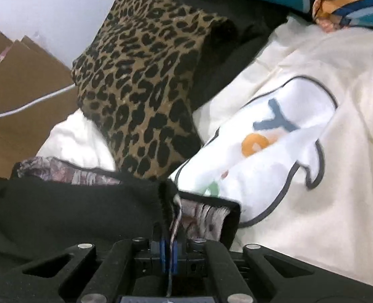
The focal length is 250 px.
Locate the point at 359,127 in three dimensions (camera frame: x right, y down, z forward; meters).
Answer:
(0.105, -0.017, 0.125)

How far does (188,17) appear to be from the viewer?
28.4 cm

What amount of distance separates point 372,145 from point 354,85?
48 millimetres

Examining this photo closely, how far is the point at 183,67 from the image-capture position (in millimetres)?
227

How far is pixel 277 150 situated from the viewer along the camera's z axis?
16.1cm

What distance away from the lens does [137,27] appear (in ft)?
1.039

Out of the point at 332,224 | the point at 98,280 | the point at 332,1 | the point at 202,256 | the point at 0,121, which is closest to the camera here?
the point at 98,280

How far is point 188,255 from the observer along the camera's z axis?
0.091 meters

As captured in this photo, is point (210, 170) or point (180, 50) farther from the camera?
point (180, 50)

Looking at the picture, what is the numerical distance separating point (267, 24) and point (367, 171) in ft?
0.664

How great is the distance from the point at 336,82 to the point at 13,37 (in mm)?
539

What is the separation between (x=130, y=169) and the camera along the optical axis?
9.74 inches

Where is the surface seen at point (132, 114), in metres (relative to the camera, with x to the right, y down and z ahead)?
(-0.056, -0.039, 0.259)

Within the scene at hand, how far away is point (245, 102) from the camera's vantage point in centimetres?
22.6

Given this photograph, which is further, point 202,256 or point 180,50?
point 180,50

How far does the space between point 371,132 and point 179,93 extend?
16.3 centimetres

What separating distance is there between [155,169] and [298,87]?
0.476 feet

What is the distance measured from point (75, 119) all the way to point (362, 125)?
45.6 centimetres

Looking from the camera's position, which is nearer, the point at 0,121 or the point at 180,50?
the point at 180,50

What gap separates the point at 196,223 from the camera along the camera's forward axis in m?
0.157

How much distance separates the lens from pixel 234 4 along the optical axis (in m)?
0.286

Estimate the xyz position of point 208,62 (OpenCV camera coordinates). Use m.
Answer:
(0.022, -0.090, 0.239)

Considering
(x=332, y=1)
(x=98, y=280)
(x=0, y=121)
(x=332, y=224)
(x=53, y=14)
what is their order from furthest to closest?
(x=0, y=121), (x=53, y=14), (x=332, y=1), (x=332, y=224), (x=98, y=280)
